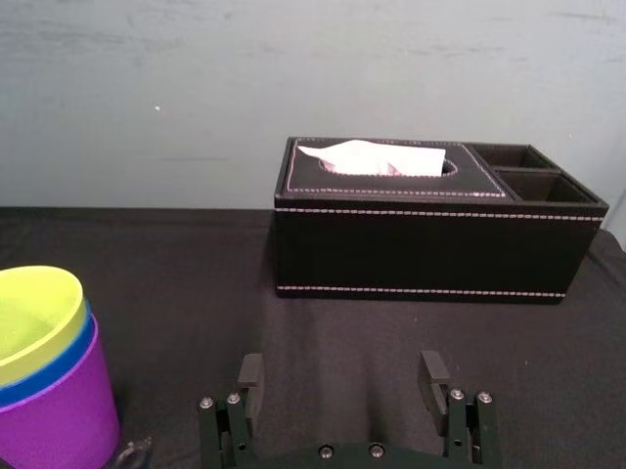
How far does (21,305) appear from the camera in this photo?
19.0 cm

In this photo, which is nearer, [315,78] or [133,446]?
[133,446]

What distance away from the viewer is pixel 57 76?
610 mm

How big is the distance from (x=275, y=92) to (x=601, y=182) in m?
0.61

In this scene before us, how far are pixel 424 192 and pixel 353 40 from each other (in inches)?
15.94

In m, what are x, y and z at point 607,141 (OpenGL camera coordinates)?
(0.508, 0.174, -0.666)

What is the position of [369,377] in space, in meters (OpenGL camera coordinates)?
(0.035, -0.093, -0.260)

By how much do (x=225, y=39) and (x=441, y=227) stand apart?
1.573 ft

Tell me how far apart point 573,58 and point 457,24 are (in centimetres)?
19.5

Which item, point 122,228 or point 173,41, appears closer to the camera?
point 122,228

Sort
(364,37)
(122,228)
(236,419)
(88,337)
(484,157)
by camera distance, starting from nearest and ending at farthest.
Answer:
(236,419), (88,337), (484,157), (122,228), (364,37)

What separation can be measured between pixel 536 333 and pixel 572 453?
0.311ft

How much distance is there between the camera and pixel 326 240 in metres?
0.29

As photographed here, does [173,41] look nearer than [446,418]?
No

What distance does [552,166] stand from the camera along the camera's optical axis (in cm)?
33.0

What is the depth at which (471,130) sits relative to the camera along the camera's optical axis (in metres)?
0.65

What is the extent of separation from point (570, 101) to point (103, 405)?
0.75m

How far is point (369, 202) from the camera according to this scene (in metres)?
0.27

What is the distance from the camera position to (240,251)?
14.80 inches

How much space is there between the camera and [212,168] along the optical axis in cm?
69.5

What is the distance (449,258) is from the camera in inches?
11.67

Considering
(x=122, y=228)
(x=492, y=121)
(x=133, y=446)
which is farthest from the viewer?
(x=492, y=121)

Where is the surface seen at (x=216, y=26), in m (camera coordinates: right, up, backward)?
(-0.150, 0.320, -0.571)
